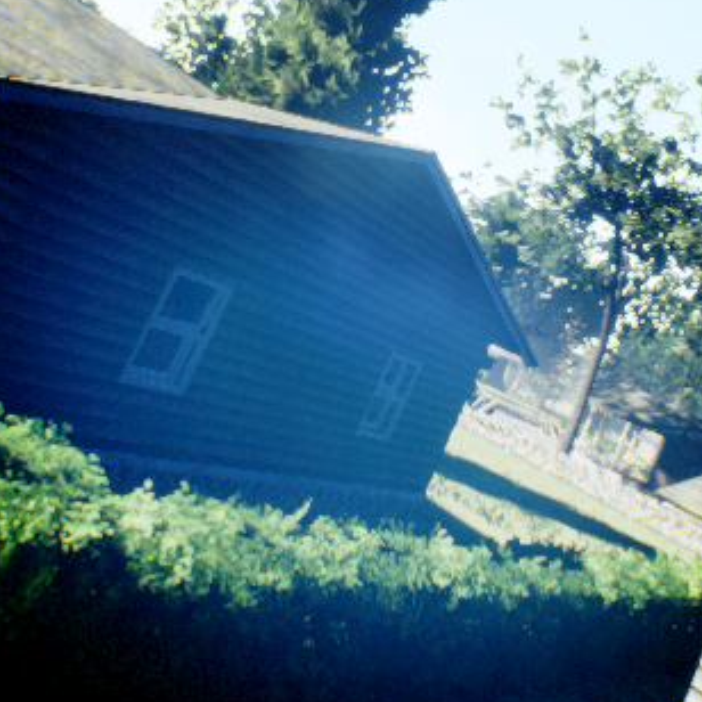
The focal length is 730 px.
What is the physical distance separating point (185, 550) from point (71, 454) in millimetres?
1204

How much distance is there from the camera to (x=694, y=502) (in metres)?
8.29

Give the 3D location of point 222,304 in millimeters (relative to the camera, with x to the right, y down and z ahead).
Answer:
(-1744, -688, 10219)

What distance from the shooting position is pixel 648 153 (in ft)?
111

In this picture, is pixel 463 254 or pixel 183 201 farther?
pixel 463 254

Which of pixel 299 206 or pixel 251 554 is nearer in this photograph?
pixel 251 554

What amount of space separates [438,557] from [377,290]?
461 cm

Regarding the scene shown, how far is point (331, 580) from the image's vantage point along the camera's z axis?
25.4 feet

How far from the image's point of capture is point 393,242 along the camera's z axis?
12.2 meters

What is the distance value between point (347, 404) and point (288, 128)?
5454mm

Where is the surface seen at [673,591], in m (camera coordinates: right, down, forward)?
(6.26, 4.54, 14.65)

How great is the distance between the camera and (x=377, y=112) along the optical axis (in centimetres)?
2551

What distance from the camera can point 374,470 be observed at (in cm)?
1430

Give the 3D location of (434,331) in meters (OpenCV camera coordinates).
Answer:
(1.61, -0.42, 14.04)

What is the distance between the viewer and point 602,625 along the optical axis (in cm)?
1259

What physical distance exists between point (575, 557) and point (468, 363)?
446 centimetres

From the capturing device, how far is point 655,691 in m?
14.1

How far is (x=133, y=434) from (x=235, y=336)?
1816 mm

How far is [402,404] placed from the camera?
14153 millimetres

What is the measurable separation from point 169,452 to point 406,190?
214 inches

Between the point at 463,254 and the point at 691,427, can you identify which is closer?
the point at 463,254

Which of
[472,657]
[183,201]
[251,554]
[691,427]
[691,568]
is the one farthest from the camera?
[691,427]

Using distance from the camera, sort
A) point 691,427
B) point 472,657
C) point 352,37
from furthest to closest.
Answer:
1. point 691,427
2. point 352,37
3. point 472,657
